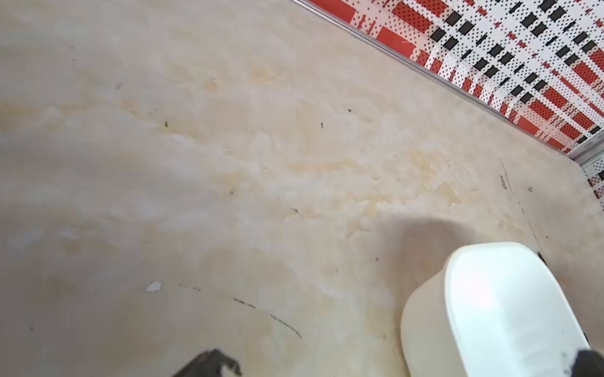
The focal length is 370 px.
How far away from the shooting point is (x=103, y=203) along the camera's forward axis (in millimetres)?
233

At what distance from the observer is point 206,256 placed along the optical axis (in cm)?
24.1

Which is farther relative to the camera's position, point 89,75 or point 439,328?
point 89,75

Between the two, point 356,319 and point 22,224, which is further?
point 356,319

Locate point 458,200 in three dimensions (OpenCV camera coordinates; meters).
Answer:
(0.182, 0.014, 0.397)

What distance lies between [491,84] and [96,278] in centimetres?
61.9

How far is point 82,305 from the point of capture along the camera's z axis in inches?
8.08

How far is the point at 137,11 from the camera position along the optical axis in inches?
12.65

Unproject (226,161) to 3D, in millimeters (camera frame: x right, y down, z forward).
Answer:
(-50, -19, 283)

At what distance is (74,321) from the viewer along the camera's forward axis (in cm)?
20.1

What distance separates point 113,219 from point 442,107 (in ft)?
1.42

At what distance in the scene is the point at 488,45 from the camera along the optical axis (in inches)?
21.05

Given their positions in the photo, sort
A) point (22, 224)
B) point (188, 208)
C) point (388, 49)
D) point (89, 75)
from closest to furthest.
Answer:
point (22, 224) → point (188, 208) → point (89, 75) → point (388, 49)

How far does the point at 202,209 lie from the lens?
256 millimetres

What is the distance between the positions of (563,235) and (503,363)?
0.31 meters

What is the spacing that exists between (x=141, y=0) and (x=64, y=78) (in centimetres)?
10.6

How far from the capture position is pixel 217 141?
0.29 m

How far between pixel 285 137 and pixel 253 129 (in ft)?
0.09

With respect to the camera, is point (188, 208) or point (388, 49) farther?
point (388, 49)

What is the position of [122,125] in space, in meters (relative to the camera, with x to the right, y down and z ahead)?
(-0.108, -0.038, 0.263)

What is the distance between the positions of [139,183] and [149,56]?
10.6 centimetres

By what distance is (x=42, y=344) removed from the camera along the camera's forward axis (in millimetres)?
192

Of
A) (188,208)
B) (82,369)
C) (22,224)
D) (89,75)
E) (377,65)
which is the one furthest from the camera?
(377,65)
